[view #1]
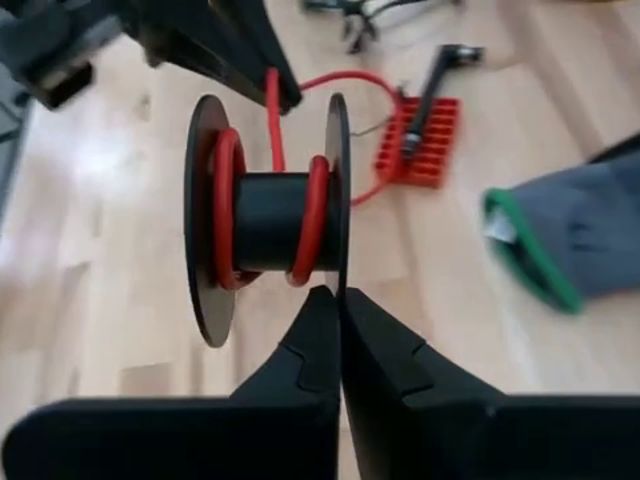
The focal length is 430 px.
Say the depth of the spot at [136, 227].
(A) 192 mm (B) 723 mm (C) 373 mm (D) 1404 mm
(C) 373 mm
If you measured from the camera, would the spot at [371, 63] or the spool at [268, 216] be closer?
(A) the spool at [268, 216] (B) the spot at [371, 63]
(A) the spool at [268, 216]
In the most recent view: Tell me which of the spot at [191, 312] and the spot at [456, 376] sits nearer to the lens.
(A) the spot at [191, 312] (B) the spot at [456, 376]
(B) the spot at [456, 376]
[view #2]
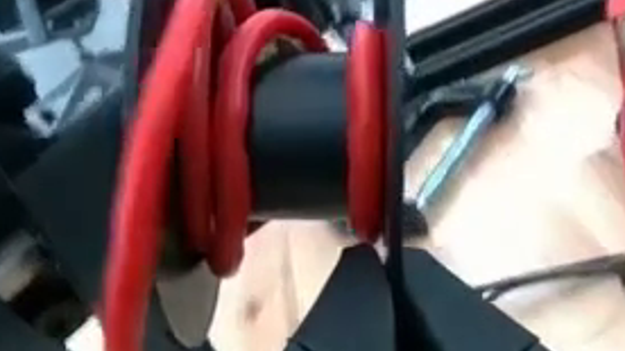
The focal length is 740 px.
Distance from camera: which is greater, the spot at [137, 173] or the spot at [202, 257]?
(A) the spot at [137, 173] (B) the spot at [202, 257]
(B) the spot at [202, 257]
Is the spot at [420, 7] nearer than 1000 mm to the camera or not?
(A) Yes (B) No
(A) Yes
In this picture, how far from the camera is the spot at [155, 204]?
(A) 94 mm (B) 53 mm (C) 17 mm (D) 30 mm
(A) 94 mm
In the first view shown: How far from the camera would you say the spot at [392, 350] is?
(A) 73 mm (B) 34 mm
(A) 73 mm
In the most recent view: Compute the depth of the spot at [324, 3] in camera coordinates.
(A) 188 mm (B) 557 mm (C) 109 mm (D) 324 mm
(B) 557 mm
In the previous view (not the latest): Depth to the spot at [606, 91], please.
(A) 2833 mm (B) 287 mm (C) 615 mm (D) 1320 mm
(B) 287 mm
